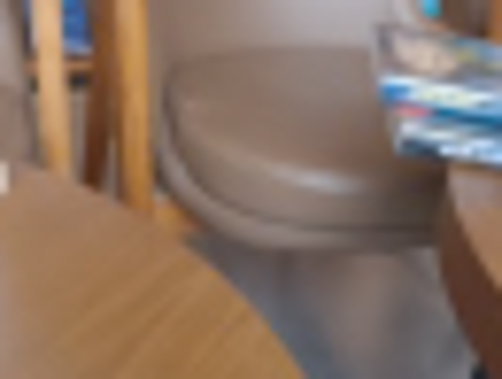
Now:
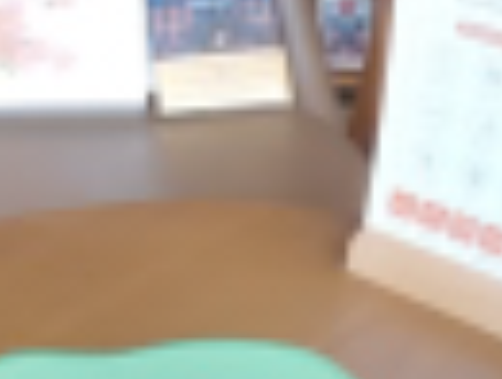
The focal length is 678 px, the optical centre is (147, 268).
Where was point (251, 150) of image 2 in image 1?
out of view
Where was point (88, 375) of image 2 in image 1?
out of view
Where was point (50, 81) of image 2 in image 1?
out of view
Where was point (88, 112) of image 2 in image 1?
out of view
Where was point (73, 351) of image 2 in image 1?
out of view
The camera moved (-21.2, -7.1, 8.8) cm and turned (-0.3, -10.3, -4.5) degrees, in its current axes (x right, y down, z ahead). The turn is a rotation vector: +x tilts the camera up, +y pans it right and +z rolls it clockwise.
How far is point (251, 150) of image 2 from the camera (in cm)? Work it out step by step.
Same point in image 1: out of view, so can't triangulate
Depth ≈ 67.6 cm
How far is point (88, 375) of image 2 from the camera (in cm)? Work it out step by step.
Same point in image 1: out of view, so can't triangulate
Depth ≈ 28.1 cm
